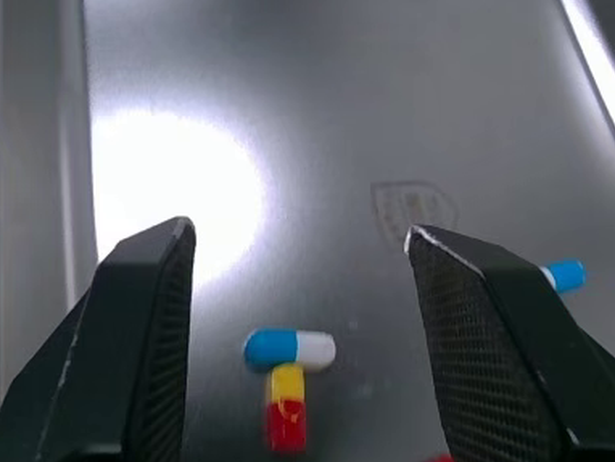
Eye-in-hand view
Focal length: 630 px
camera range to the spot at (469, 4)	21.6 centimeters.
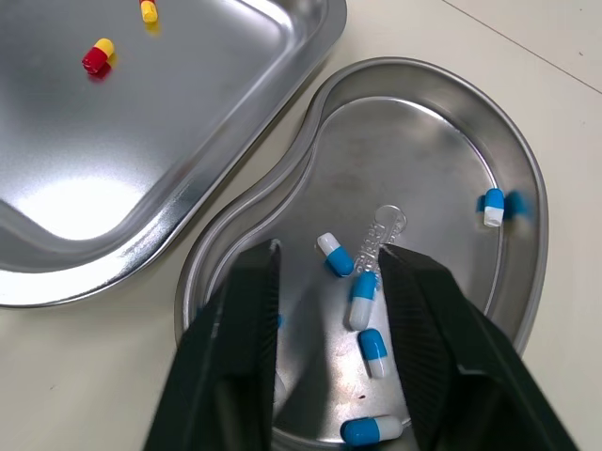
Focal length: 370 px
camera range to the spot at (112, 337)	12.9 centimeters.
